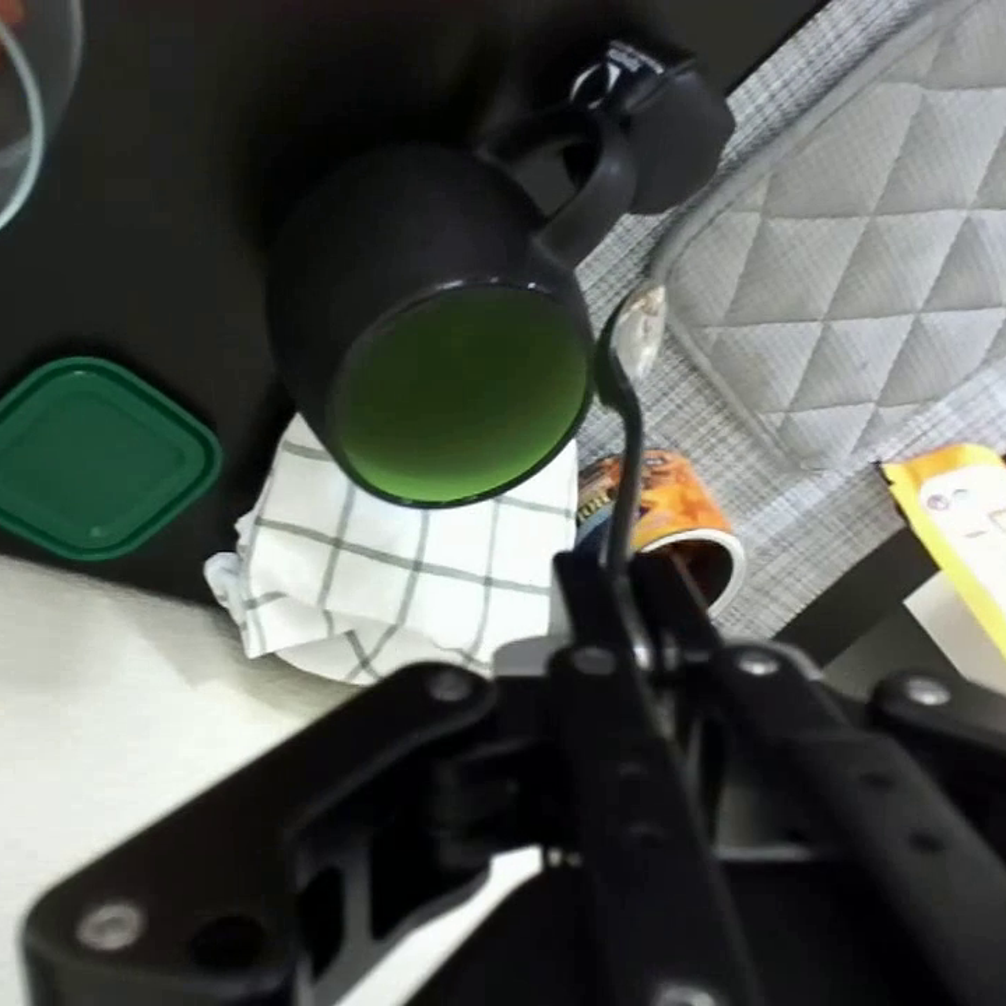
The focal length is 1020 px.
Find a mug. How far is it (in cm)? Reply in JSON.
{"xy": [426, 302], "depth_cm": 29.4}
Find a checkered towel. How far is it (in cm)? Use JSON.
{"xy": [365, 584], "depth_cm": 44.1}
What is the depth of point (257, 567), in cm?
44.4
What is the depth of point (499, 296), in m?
0.302
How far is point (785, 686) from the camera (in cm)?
12.2
